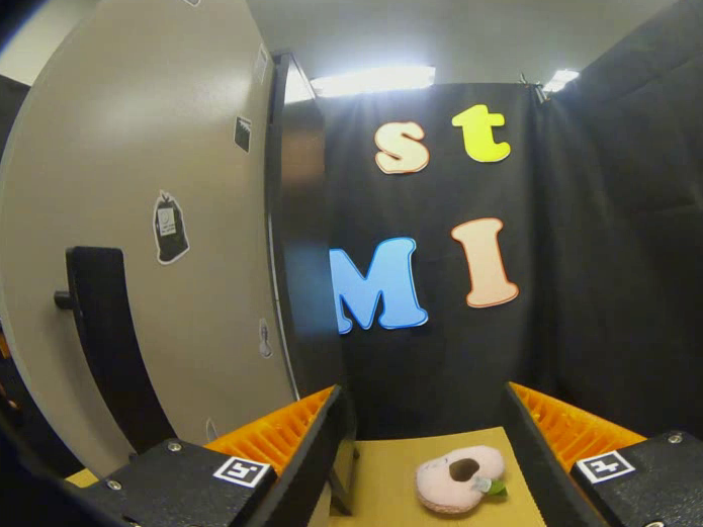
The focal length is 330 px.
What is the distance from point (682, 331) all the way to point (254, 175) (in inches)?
33.44

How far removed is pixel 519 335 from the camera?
805 millimetres

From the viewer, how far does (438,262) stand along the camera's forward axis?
90.5 centimetres

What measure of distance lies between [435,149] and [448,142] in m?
0.058

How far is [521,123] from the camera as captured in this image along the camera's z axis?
37.15 inches

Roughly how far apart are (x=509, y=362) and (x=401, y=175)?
0.734 meters

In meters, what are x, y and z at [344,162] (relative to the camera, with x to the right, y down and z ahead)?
(-0.034, -0.384, 1.045)

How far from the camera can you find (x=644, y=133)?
0.465 metres

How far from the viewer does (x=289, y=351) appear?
0.409 meters

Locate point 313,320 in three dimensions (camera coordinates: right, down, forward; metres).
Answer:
(-0.065, 0.105, 0.523)

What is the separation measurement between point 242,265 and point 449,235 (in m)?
0.717

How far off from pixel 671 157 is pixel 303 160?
78.6cm

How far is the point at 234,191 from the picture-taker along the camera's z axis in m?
0.331

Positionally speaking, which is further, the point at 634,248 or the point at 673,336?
the point at 634,248

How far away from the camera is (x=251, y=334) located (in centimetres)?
32.9

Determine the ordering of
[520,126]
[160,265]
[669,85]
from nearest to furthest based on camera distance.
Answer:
1. [160,265]
2. [669,85]
3. [520,126]

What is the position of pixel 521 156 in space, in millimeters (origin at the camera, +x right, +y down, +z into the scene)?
(555, -410, 915)

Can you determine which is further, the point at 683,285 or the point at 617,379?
the point at 617,379

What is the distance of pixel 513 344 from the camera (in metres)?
0.804

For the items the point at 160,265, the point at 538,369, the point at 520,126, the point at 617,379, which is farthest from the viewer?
the point at 520,126

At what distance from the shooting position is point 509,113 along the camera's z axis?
3.184 ft

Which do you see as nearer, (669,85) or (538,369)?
(669,85)

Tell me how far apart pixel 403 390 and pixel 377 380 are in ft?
0.258
